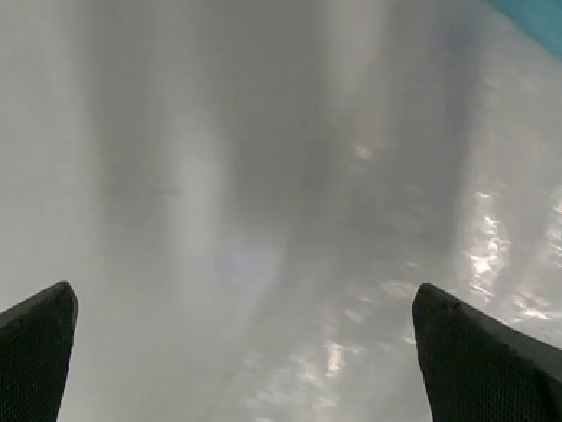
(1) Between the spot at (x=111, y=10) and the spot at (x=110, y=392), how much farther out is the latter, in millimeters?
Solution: 44 mm.
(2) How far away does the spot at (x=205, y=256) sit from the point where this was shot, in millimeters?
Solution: 184 mm.
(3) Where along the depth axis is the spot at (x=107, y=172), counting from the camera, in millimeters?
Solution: 177 mm.
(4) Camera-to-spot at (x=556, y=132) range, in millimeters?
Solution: 167 mm.
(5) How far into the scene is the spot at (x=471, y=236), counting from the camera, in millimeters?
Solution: 178 mm.
